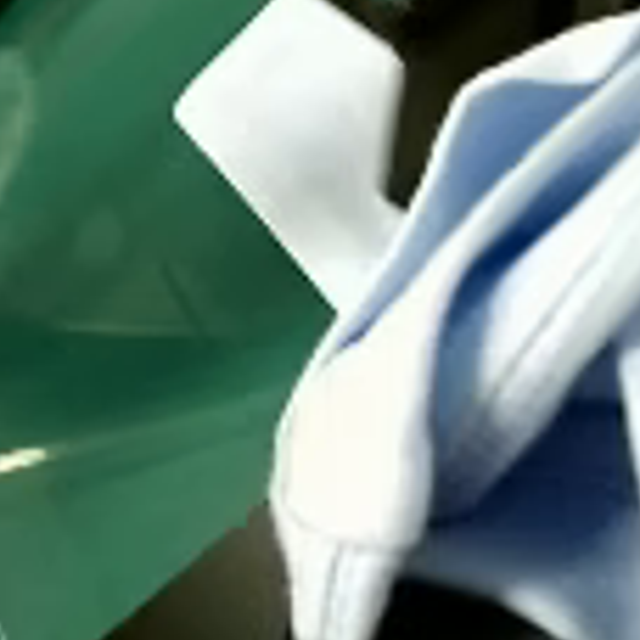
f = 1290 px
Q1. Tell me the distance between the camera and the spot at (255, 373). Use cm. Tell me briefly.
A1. I'd say 51.5 centimeters.

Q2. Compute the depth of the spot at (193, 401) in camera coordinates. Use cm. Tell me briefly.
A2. Roughly 53.1 centimeters.

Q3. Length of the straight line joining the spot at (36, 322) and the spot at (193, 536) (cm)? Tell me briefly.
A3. Estimated: 13.5 centimeters.

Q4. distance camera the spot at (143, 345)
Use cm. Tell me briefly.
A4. The depth is 55.0 centimeters.

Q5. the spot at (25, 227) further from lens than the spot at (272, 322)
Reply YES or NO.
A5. YES.

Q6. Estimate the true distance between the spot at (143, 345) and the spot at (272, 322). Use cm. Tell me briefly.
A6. Approximately 6.9 centimeters.

